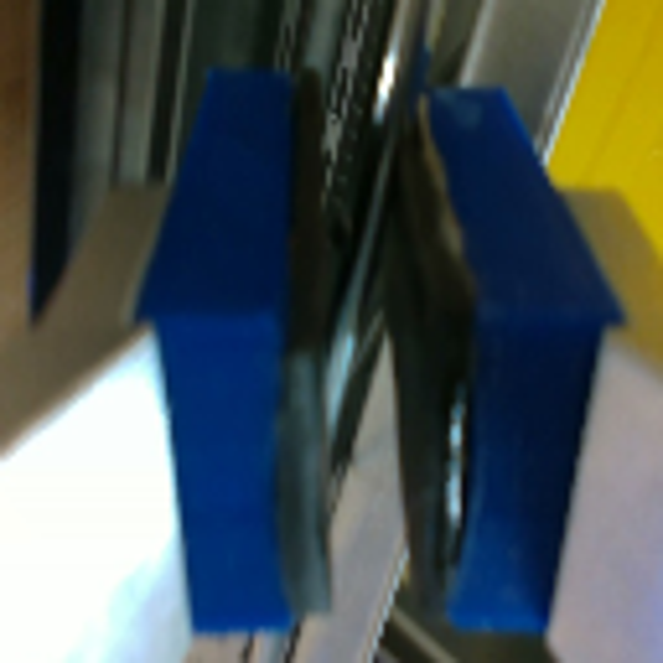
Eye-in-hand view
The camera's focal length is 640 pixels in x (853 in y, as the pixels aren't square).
Prompt: Using depth, how far is pixel (121, 152) from pixel (142, 106)? (Unit: inches)
Response: around 0.5 in

Prompt: Using depth, how far is pixel (152, 85) from pixel (142, 33)? (Unit: inches)
Response: around 0.4 in

Prompt: What's the z-distance of pixel (142, 106) from the camera? (Unit: inches)
Response: around 7.2 in

Prompt: Are the camera and pixel (121, 152) less than 4 in apart?
Response: nope

